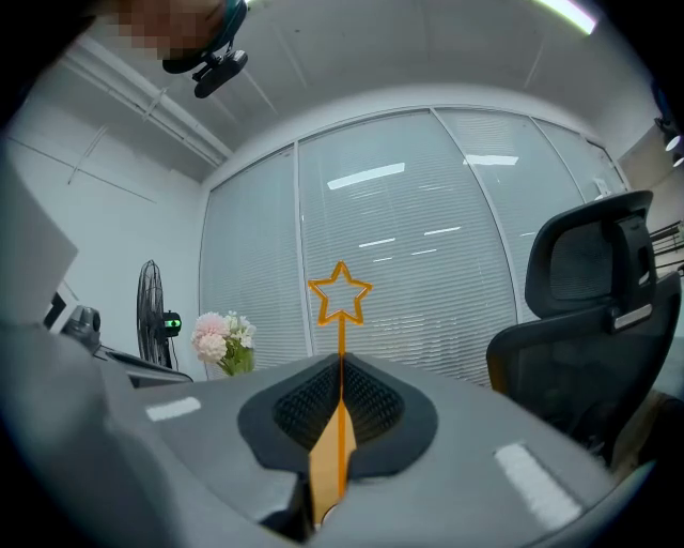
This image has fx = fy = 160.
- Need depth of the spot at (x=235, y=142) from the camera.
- Roughly 1373 millimetres from the viewpoint.
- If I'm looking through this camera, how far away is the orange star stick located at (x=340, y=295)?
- It's 820 millimetres away.
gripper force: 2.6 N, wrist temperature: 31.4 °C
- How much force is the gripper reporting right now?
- The gripper is reporting a force of 2.6 N.
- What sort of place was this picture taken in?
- It looks like an office with large glass panels and blinds.
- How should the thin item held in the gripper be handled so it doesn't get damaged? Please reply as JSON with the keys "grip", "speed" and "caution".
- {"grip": "light but steady, on the straight stem", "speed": "slow", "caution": "avoid bending the stem or knocking the shape at its tip"}
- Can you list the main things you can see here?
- Star-topped stick, flowers, black fan, office chair, glass panels with blinds, ceiling lights.
